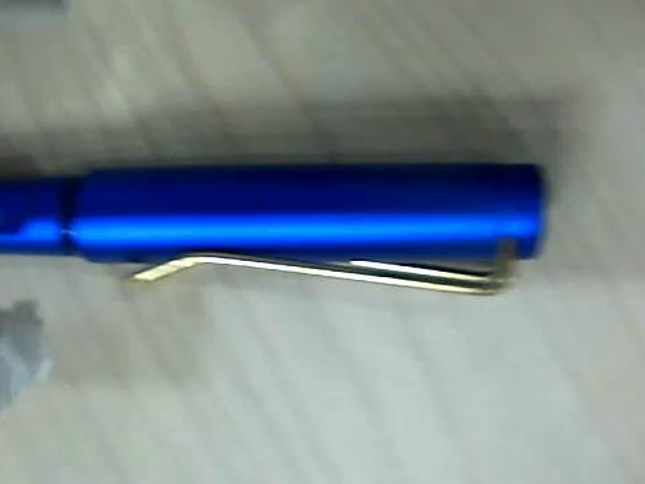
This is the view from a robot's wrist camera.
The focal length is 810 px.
Query: How far back from the lens is the spot at column 290, row 344, in cm? A rough figure will do.
Result: 12 cm
Query: Let me check the distance from the spot at column 43, row 135 to the spot at column 503, row 29. (in cm) A rough figure will do.
Result: 7 cm
Query: Guess how far the spot at column 43, row 135 is from the lens. (in cm) A rough figure will do.
Result: 12 cm
